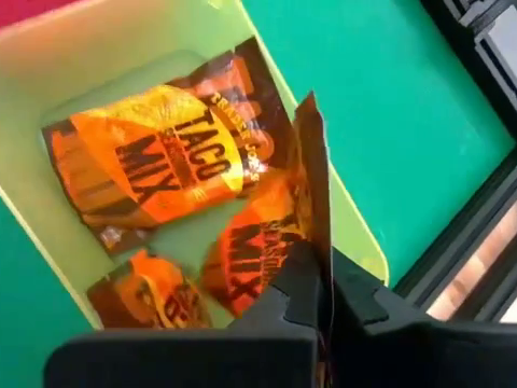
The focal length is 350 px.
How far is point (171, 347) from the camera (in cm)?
3.5
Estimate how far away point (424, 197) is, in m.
0.28
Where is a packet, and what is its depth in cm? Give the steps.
Location: (124, 156)
Edges: (67, 196), (281, 103)
Span in pixels = √((281 − 67)² + (196 − 103)²) = 233 px
Actual span ≈ 11.7 cm
Depth = focal length × actual span ÷ span in pixels = 350 × 11.7 ÷ 233 = 17.6 cm
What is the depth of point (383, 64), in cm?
27.5
